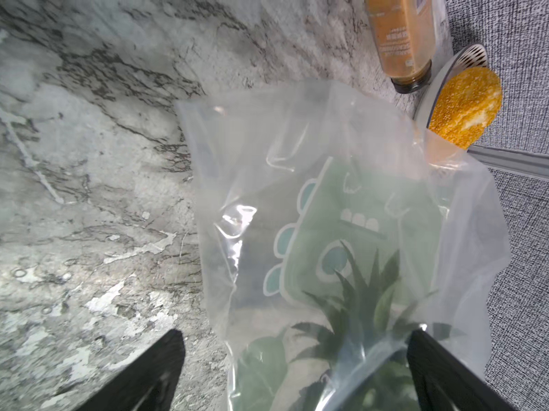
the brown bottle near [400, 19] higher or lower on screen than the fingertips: higher
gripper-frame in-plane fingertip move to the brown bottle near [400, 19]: right 102 mm, up 139 mm
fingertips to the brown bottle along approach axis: 202 mm
